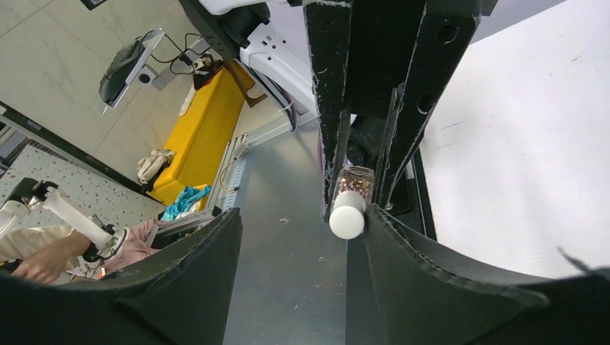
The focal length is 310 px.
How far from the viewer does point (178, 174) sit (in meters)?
2.284

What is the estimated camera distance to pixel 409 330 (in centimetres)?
8.6

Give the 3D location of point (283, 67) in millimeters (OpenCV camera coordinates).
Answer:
(-32, -159, 459)

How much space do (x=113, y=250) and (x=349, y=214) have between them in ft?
2.951

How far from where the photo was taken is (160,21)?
289.5cm

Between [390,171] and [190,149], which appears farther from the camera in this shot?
[190,149]

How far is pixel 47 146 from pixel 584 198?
103.81 inches

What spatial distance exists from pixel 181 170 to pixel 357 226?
2370mm

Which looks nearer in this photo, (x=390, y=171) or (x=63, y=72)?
(x=390, y=171)

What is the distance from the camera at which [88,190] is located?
2.151 metres

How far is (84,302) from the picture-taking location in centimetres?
4.6

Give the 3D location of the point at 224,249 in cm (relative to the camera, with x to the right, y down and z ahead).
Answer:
(-3.1, 2.8, 11.8)

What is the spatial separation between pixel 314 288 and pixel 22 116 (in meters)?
2.350

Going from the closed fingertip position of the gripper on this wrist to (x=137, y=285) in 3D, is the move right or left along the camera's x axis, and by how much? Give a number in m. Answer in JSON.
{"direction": "left", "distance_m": 0.031}

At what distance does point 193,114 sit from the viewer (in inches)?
109.07

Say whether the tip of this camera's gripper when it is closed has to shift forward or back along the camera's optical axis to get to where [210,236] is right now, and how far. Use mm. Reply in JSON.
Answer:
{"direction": "back", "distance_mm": 47}

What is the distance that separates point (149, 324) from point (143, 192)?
8.686 feet

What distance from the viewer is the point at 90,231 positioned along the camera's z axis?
819mm

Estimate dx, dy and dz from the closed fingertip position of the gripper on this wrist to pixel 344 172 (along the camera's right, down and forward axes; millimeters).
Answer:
(23, -19, 25)

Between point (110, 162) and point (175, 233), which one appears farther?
point (110, 162)

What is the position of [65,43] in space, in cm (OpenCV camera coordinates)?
(-171.2, -94.0, 219.2)

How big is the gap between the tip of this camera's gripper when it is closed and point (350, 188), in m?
0.029

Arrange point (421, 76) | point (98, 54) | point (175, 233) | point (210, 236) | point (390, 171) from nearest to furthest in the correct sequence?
point (210, 236) → point (421, 76) → point (390, 171) → point (175, 233) → point (98, 54)

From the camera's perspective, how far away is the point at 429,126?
1.868 ft

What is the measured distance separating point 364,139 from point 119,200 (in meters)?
2.337

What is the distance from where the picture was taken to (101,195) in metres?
2.211

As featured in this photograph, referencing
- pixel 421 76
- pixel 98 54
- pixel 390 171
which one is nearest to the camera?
pixel 421 76
